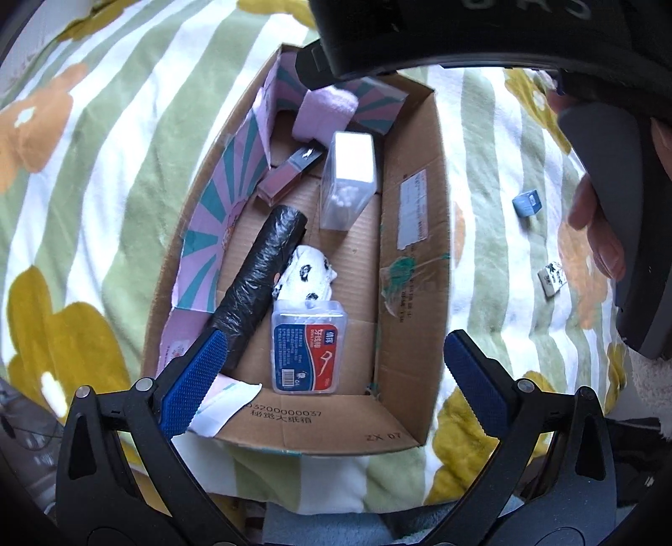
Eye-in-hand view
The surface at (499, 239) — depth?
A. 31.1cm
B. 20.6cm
A
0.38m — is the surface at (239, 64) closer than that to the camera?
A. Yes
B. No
A
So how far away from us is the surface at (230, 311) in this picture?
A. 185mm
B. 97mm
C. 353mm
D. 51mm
A
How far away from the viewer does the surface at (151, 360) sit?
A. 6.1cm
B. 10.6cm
B
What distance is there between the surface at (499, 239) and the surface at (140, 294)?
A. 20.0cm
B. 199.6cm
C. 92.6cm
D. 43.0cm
D
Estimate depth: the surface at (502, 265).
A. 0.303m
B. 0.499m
A
